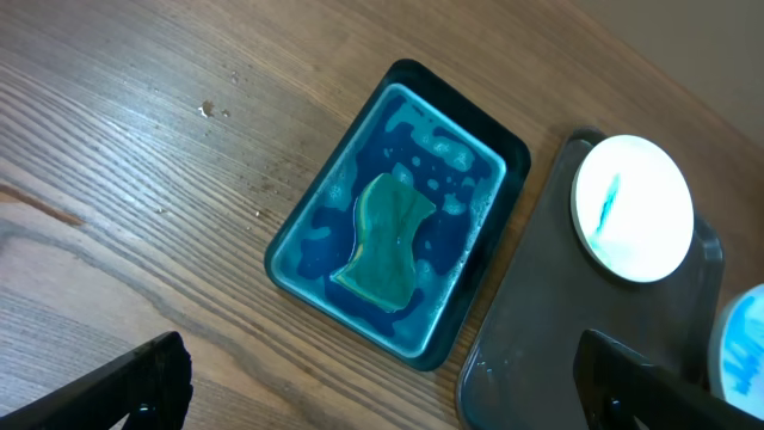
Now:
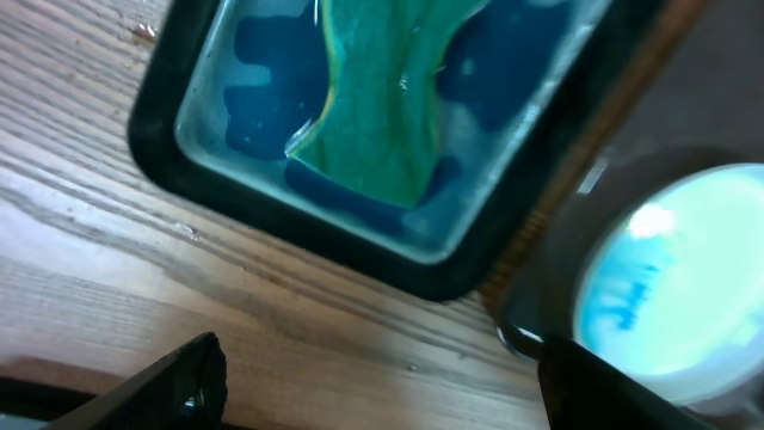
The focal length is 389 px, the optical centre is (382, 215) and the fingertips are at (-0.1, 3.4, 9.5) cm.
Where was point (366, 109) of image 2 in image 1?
[382, 253]
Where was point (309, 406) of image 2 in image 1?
out of view
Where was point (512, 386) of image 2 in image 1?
out of view
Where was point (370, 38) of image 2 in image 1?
[385, 221]
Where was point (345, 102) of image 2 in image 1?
[371, 249]
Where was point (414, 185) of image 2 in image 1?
[405, 298]
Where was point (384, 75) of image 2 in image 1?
[391, 238]
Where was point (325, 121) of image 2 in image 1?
[359, 258]
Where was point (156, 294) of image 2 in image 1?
[222, 379]
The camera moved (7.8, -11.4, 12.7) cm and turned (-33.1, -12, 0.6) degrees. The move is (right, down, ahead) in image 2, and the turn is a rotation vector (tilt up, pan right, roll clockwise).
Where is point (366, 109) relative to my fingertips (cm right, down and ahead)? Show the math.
In image 1: (382, 253)
Lens distortion: small
With the camera's turn undone = (382, 253) rotated by (33.1, 12, -0.6) degrees = (472, 9)
Shift in x = 472 - 366 = 106 px
Pixels from centre = 472 - 382 = 90 px
Depth = (focal length · move right - pixels from centre · move ahead) / shift = (389 · 7.8 - 90 · 12.7) / 106 = (3034.2 - 1143) / 106 = 1891.2 / 106 = 17.8 cm
Right of the camera = (x - centre x) · depth / focal length = (366 - 382) · 17.8 / 389 = -0.7 cm
Down from the camera = (y - centre y) · depth / focal length = (109 - 215) · 17.8 / 389 = -4.9 cm
Offset = (right, down, depth) - fingertips = (-0.7, -4.9, 17.8) - (-0.1, 3.4, 9.5) = (-0.6, -8.3, 8.3) cm
If I closed now, would that point be between the fingertips? no
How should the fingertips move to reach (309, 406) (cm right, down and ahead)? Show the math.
In image 1: out of view, so can't triangulate
Depth ≈ 27.8 cm
Right of the camera ≈ -5.3 cm
Down from the camera ≈ 13.8 cm
Offset = (right, down, depth) - fingertips = (-5.3, 13.8, 27.8) - (-0.1, 3.4, 9.5) = (-5.2, 10.4, 18.3) cm
If I closed now, would that point be between the fingertips? no
